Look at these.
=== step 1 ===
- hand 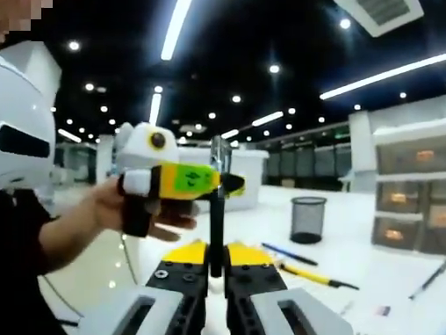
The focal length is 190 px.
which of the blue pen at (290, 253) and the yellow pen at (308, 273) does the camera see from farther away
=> The blue pen.
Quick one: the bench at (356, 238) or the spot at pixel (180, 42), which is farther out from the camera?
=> The spot at pixel (180, 42).
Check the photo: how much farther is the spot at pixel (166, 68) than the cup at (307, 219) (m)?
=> Approx. 2.63 metres.
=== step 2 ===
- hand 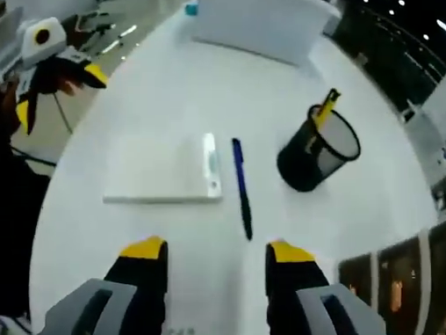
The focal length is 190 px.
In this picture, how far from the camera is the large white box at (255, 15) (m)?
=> Approx. 0.36 metres.
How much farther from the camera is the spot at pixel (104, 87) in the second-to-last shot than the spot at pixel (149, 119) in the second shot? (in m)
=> 3.02 metres.
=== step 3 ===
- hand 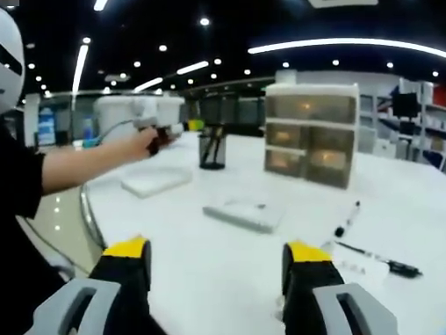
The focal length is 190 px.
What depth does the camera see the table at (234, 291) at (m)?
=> Approx. 0.14 metres.
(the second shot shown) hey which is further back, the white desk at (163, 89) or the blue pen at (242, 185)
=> The white desk.
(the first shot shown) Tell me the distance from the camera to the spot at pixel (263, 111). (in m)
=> Approx. 4.98 metres.
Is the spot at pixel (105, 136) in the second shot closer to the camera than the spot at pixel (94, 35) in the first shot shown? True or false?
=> True.
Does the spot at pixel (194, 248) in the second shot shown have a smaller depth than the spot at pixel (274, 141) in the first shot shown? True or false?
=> True.
